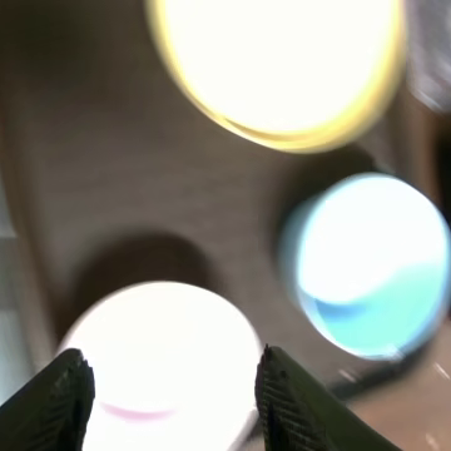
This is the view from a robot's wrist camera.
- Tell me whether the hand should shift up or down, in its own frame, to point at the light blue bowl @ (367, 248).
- Go down.
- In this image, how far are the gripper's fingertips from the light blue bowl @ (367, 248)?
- About 0.268m from the light blue bowl @ (367, 248).
